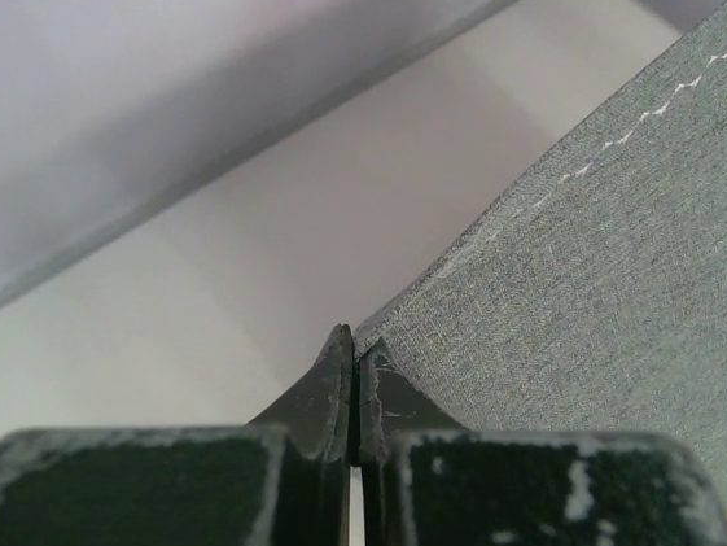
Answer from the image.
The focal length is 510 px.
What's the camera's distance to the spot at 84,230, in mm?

Approximately 617 mm.

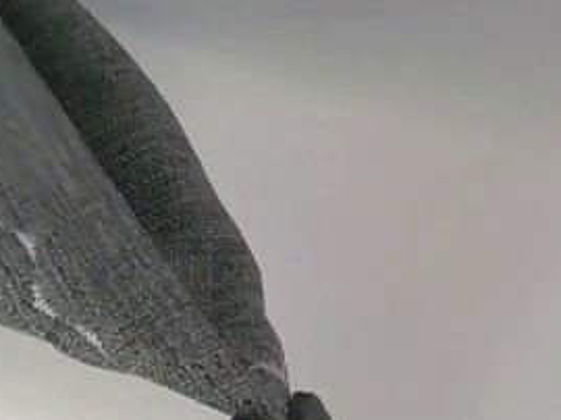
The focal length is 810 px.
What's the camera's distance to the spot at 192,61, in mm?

Approximately 277 mm.

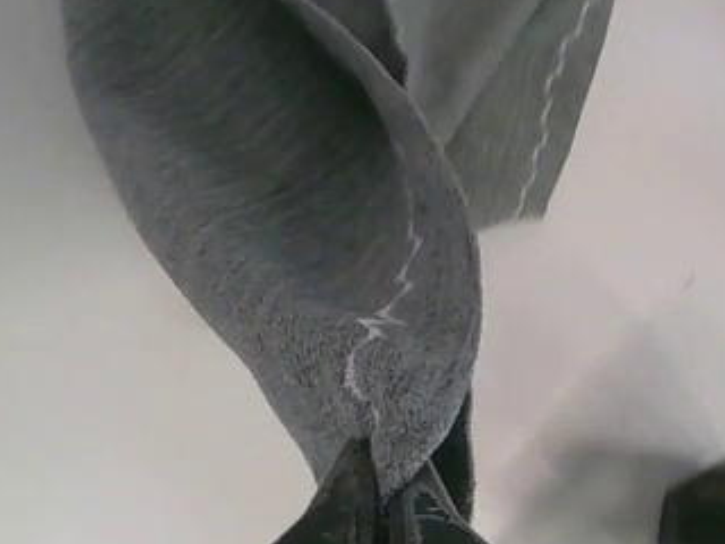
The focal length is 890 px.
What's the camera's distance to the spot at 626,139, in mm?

Approximately 451 mm.

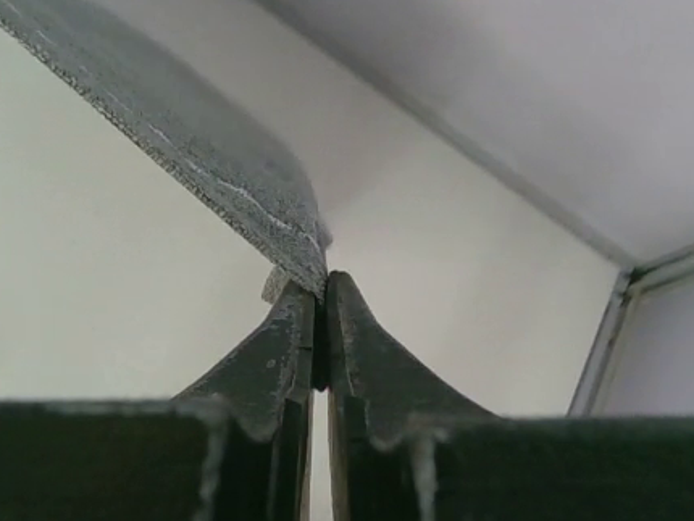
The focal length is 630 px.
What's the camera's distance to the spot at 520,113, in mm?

Approximately 713 mm.

